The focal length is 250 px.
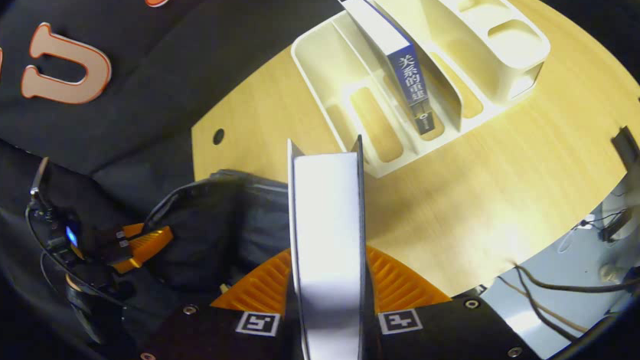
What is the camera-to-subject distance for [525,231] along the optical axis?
264 millimetres

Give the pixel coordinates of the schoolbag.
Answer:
[230, 214]

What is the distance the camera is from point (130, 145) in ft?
2.339

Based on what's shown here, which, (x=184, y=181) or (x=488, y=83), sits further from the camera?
(x=184, y=181)

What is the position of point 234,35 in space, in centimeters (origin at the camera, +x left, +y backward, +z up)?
(21.2, -47.2, 38.9)

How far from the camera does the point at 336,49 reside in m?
0.356

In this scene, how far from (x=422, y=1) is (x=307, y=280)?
0.440 m

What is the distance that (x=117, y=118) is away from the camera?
21.48 inches

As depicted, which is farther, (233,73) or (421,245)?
(233,73)

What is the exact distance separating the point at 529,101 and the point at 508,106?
0.159ft

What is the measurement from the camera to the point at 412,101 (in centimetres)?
26.5

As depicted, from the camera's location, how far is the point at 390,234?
38.2 centimetres

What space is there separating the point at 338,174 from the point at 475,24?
1.004ft

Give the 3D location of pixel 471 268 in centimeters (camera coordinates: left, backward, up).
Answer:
(-22.4, -29.9, -16.1)

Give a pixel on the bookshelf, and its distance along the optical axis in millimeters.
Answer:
(367, 90), 444 millimeters

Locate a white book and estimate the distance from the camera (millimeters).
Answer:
(328,237), 118 millimeters

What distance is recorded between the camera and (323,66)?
383 mm

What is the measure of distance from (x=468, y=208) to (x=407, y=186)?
10.9 centimetres

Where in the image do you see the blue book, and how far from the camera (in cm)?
(403, 64), 20.3 cm

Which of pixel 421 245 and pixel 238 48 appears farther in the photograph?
pixel 238 48

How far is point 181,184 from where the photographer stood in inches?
29.60
